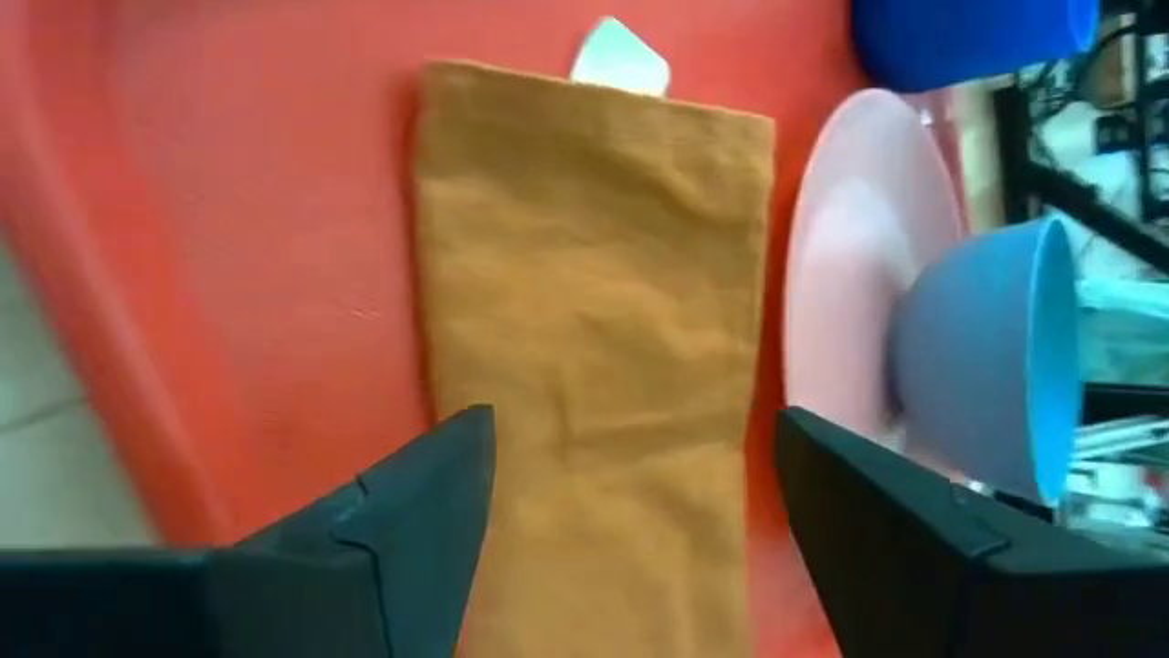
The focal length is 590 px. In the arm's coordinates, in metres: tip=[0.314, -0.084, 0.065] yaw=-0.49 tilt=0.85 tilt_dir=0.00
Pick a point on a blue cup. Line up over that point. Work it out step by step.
Blue cup: pixel (932, 44)
Where the gripper would land: (459, 410)
Offset right in the picture ≈ 0.242 m
Offset up in the picture ≈ 0.165 m
Picture right, in the arm's axes = (cos(yaw), sin(yaw)) = (cos(-0.49), sin(-0.49)) = (0.882, -0.471)
Picture up, in the arm's axes = (-sin(yaw), cos(yaw)) = (0.471, 0.882)
Move = offset right * picture right + offset up * picture up = 0.242 * (0.882, -0.471) + 0.165 * (0.471, 0.882) = (0.291, 0.032) m
Target = tip + move = (0.314, -0.084) + (0.291, 0.032) = (0.605, -0.052) m
Distance to move = sqrt(0.291^2 + 0.032^2) = 0.293 m
Lined up before moving (within 0.02 m)? 0.293 >= 0.02, so no
